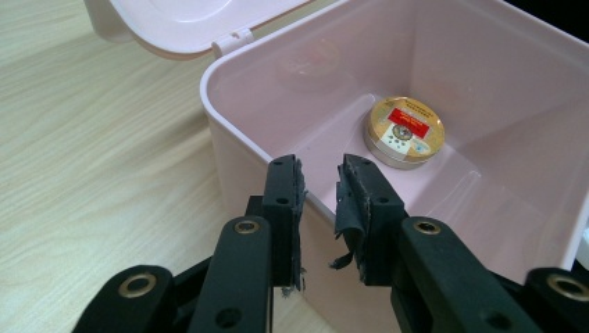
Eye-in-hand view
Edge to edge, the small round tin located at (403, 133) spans 0.067 m.
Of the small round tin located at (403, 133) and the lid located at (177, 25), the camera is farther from the small round tin.
